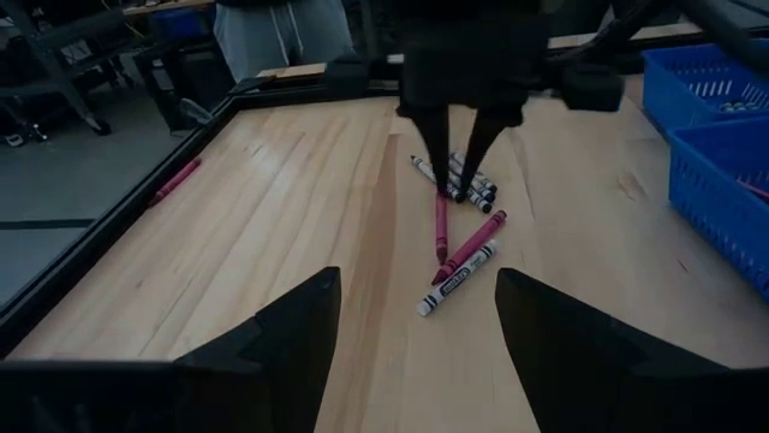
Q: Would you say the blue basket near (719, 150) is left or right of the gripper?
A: right
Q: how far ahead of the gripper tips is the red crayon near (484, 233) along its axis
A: 7.2 in
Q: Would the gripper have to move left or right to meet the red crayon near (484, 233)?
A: right
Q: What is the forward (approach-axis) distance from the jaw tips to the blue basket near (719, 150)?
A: 7.5 in
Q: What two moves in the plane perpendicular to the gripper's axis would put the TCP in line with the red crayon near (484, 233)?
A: right 2.5 in; down 2.3 in
